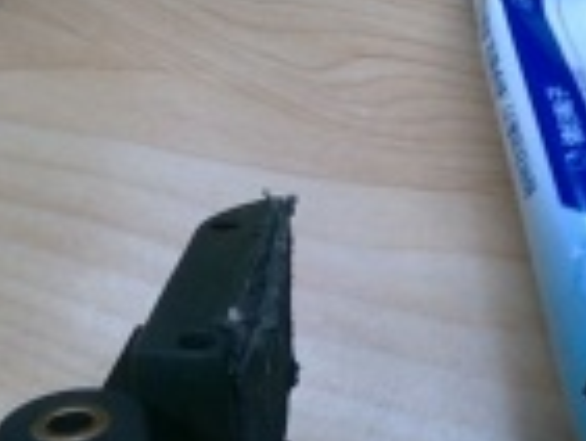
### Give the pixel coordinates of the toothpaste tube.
column 579, row 97

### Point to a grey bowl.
I can't find the grey bowl in this picture.

